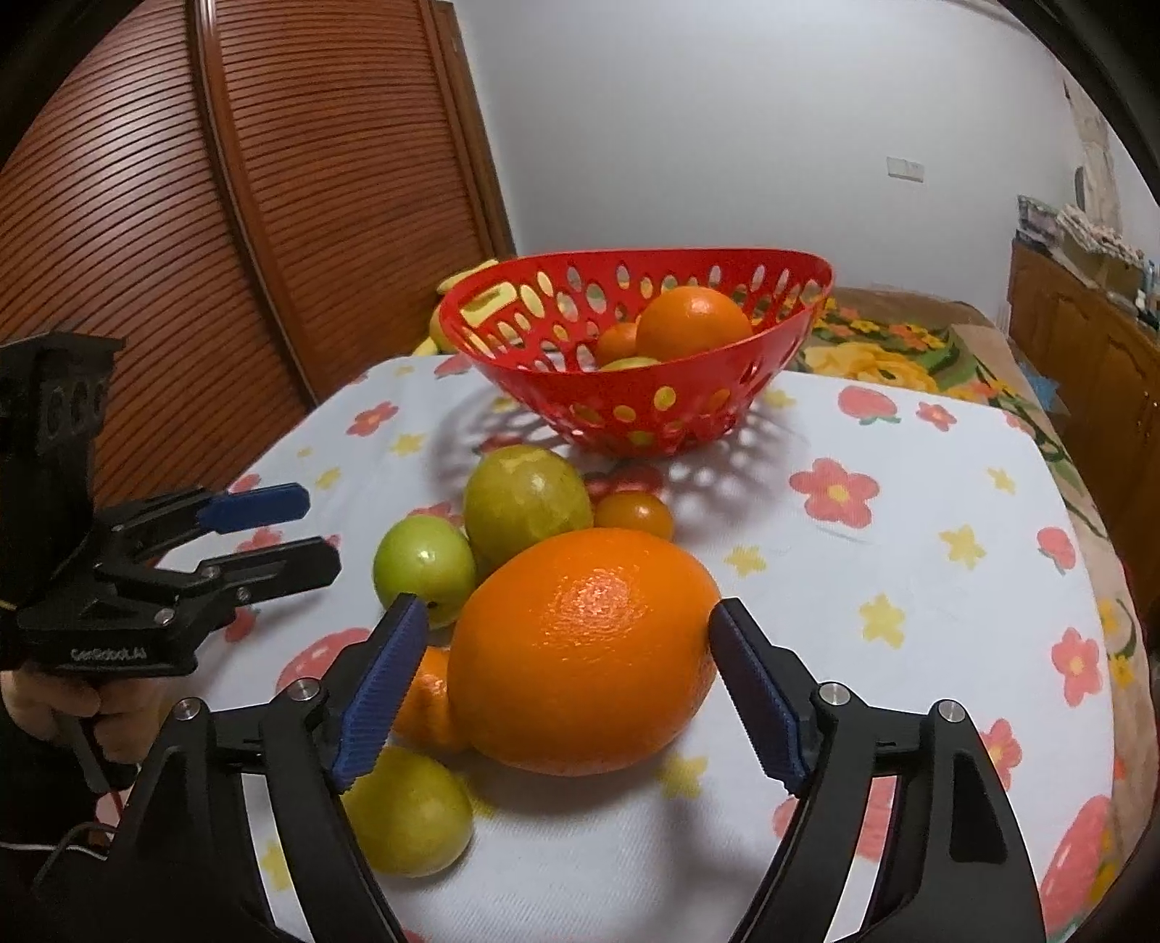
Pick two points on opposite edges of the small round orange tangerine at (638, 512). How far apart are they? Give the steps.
Physical size ≈ 3.5 cm
Endpoints: (596, 504), (673, 519)
Size in pixels = √((673 − 596)² + (519 − 504)²) = 78 px
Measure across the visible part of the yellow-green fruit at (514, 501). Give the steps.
Physical size ≈ 5.4 cm
Endpoints: (465, 524), (577, 473)
Size in pixels = √((577 − 465)² + (524 − 473)²) = 123 px
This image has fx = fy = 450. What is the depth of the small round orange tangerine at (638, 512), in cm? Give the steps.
Distance from the camera = focal length × physical size / size in pixels = 450 × 3.5 / 78 = 20.2 cm
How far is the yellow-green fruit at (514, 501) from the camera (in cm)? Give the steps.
Distance from the camera = focal length × physical size / size in pixels = 450 × 5.4 / 123 = 19.8 cm
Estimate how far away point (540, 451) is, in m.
0.20
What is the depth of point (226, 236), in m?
0.56
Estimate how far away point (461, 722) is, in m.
0.12
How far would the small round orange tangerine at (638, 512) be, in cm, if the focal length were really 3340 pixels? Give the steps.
Distance from the camera = focal length × physical size / size in pixels = 3340 × 3.5 / 78 = 149.9 cm
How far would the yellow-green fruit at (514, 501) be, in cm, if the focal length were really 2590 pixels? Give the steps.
Distance from the camera = focal length × physical size / size in pixels = 2590 × 5.4 / 123 = 113.7 cm
